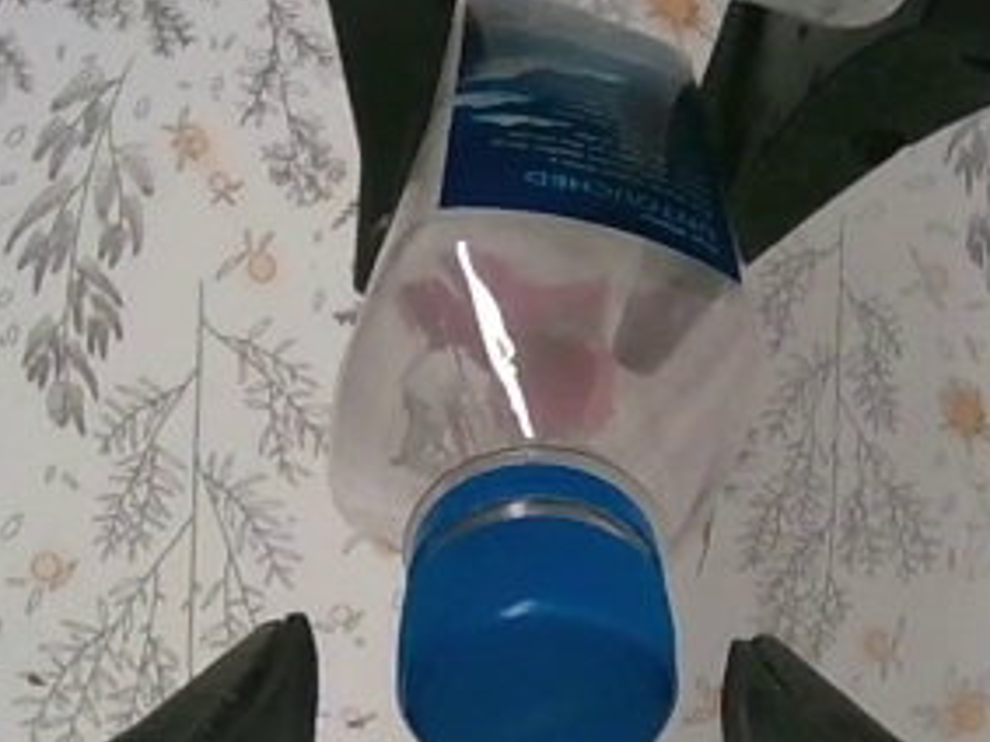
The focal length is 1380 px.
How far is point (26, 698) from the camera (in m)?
0.373
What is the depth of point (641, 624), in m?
0.144
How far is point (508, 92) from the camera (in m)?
0.197
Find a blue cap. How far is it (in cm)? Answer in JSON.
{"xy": [540, 624], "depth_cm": 13.9}
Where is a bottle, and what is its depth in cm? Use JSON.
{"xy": [554, 351], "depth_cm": 16.6}
